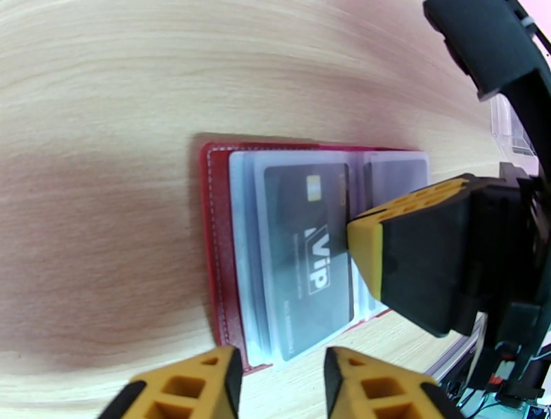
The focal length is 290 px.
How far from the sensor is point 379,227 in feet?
0.353

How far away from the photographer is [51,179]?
0.264 ft

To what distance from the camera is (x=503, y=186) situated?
0.077 m

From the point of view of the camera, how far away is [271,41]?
0.399 ft

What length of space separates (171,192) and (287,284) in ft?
0.203

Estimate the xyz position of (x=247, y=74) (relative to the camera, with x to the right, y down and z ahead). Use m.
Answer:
(-0.013, -0.062, 0.117)

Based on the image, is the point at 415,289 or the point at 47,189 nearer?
the point at 47,189

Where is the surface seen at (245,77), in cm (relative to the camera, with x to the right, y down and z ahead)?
(-1.4, -6.1, 11.7)

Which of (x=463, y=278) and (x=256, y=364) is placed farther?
(x=256, y=364)

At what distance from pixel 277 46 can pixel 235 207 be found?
0.267 feet

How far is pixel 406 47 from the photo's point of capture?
0.581 ft

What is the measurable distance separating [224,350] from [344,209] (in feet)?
0.286

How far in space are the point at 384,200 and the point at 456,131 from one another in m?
0.143

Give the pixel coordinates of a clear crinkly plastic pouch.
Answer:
(508, 124)

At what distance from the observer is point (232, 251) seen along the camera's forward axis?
0.375 feet

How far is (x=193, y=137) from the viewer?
10.9cm

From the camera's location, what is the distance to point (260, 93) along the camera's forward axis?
0.399 ft

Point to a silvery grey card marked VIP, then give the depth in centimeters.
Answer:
[310,258], 12.9 centimeters
